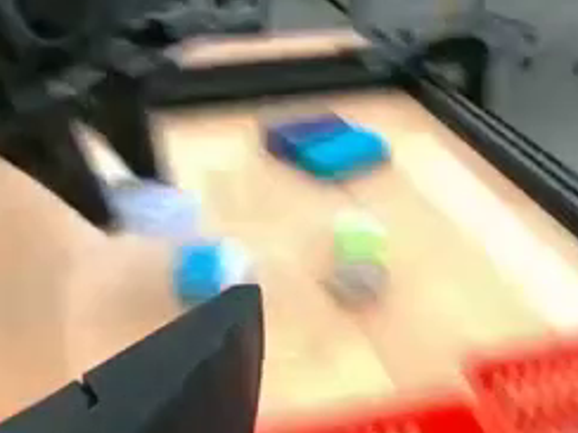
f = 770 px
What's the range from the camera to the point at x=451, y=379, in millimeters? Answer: Roughly 356 millimeters.
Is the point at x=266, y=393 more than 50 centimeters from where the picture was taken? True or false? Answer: False.
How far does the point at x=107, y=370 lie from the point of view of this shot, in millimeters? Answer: Roughly 80 millimeters.
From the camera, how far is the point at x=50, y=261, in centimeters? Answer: Roughly 45.0 centimeters.
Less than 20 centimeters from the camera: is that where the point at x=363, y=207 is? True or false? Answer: False.
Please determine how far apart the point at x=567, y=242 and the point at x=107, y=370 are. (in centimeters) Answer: Roughly 42.0 centimeters.
